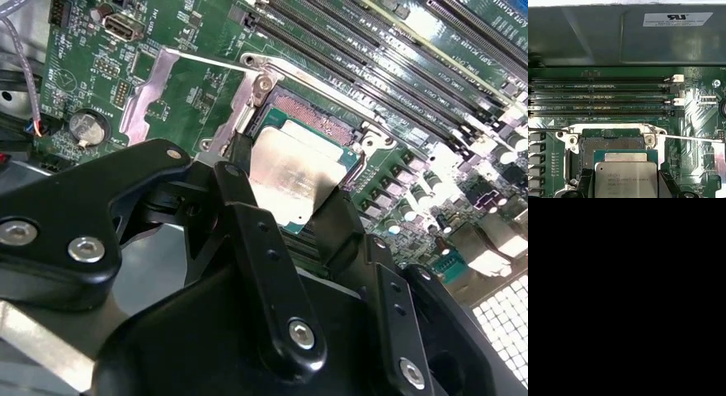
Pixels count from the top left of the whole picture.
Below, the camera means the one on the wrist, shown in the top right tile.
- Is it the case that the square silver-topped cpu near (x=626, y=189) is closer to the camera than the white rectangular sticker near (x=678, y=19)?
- no
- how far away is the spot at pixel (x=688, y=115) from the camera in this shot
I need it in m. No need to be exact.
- 0.21 metres
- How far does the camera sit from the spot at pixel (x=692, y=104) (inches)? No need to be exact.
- 8 inches
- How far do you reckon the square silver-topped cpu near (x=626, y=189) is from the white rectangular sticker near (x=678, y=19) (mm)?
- 107 millimetres
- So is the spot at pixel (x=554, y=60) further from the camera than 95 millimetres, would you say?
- yes
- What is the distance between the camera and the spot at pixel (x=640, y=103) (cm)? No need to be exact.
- 21 centimetres
